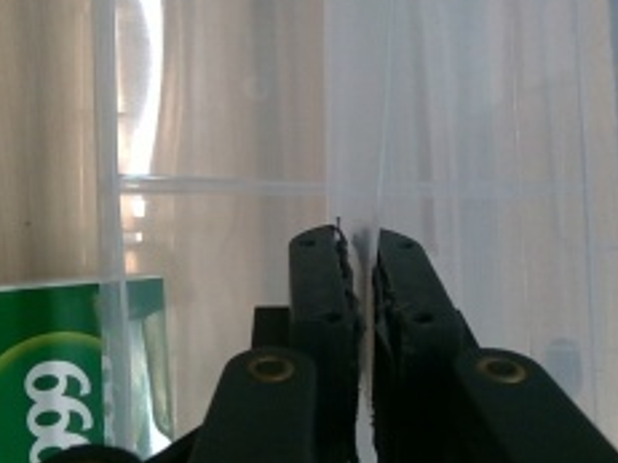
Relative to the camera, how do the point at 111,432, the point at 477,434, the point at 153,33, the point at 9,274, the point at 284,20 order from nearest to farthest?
the point at 477,434 → the point at 111,432 → the point at 9,274 → the point at 153,33 → the point at 284,20

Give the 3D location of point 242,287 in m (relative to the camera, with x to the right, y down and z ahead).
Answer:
(-0.033, 0.028, 0.284)

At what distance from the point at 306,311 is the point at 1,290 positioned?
0.438ft

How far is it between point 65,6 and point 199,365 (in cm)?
17.7

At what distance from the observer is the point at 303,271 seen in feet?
0.309

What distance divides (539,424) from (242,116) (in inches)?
9.69

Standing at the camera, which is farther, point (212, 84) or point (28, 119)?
point (212, 84)

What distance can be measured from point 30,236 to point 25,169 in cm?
3.0

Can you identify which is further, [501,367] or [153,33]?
[153,33]

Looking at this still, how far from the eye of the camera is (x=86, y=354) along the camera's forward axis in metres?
0.187

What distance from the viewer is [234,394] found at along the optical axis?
67 millimetres

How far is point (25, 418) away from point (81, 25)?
0.179 m

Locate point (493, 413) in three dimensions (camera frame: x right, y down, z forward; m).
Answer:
(0.020, 0.020, 0.064)

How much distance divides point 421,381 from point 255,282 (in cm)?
21.3

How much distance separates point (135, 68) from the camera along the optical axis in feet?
0.896

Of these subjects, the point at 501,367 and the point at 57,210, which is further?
the point at 57,210

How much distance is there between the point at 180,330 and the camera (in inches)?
10.70

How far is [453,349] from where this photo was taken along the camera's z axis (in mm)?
78

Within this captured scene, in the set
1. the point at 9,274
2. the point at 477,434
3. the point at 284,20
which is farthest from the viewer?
the point at 284,20

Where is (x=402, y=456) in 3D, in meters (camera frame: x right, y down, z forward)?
(0.013, 0.031, 0.081)

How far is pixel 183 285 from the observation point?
27.4 centimetres

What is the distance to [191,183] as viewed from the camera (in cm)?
27.8

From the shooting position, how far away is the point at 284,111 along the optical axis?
29.6cm
